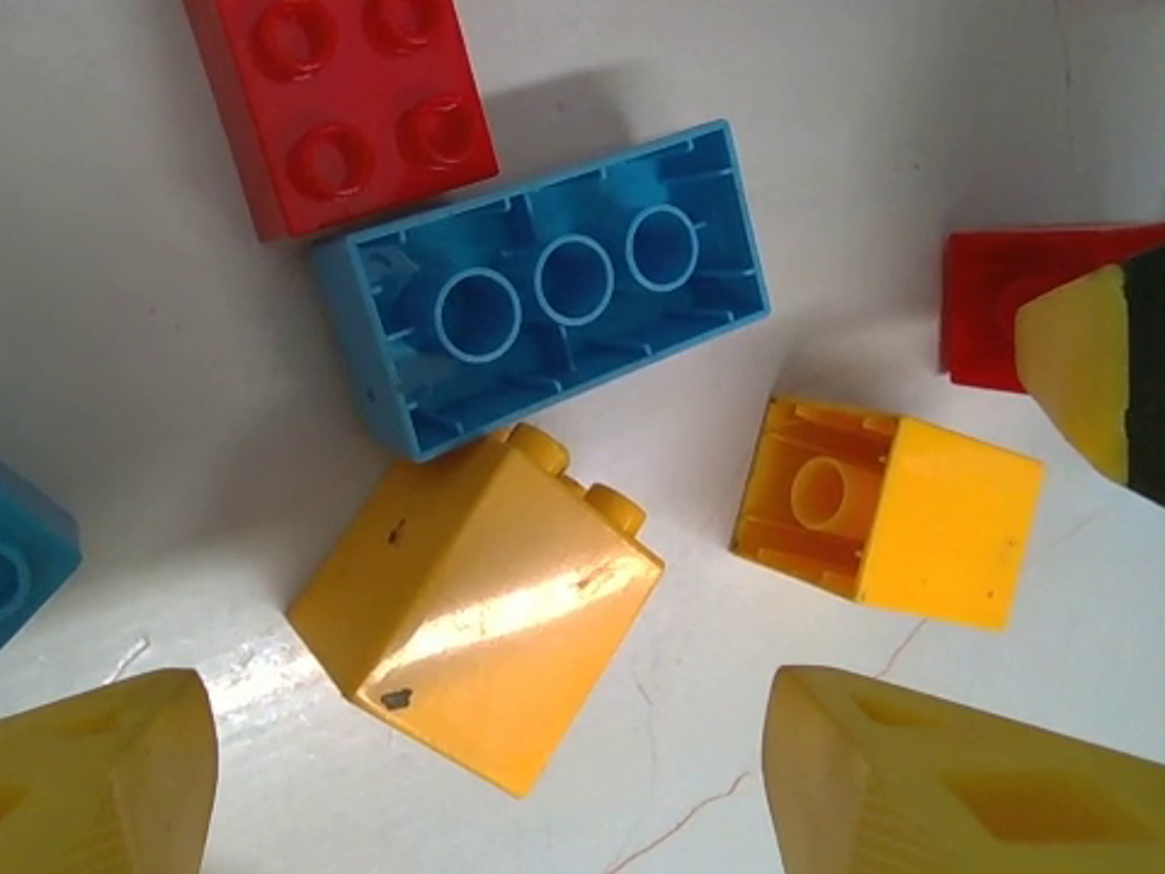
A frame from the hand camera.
the blue lego at (x=484, y=309) camera distance: 0.135 m.
the yellow lego at (x=484, y=583) camera distance: 0.124 m.
the yellow lego at (x=484, y=583) span across: 0.042 m.
true width of the blue lego at (x=484, y=309): 0.030 m.
